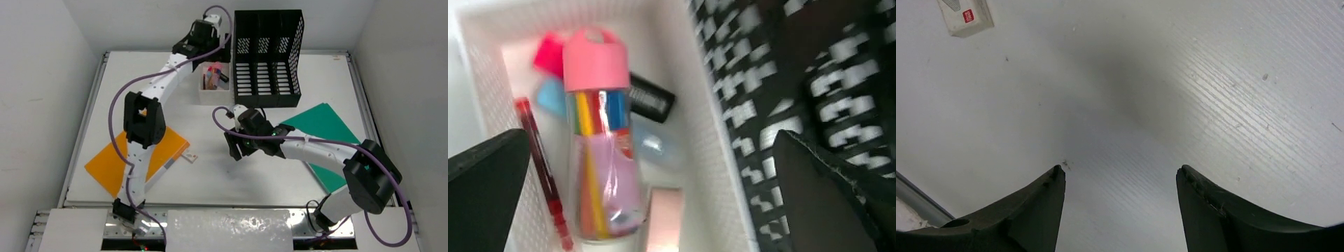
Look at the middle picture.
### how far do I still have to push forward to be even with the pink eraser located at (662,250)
Approximately 0.007 m.

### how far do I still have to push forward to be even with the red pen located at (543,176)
Approximately 0.057 m.

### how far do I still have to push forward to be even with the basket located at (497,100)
Approximately 0.077 m.

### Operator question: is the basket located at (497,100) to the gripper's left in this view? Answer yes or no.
Yes.

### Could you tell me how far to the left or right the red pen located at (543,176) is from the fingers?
Approximately 0.082 m left.

